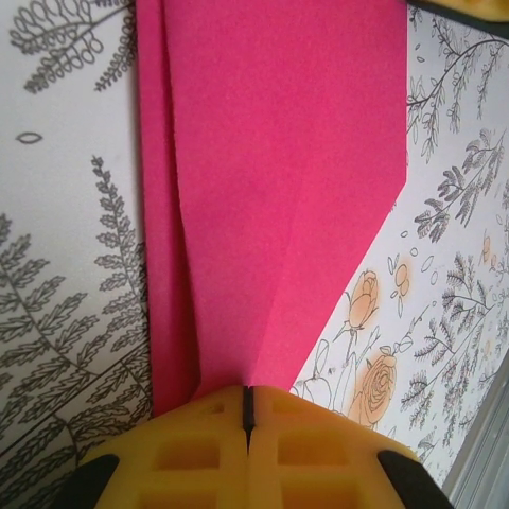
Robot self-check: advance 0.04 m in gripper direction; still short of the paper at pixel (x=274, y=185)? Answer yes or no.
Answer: no
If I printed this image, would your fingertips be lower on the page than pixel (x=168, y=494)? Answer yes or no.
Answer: no
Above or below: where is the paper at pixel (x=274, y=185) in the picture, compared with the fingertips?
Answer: above
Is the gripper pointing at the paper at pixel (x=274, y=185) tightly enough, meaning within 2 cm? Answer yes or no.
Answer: no
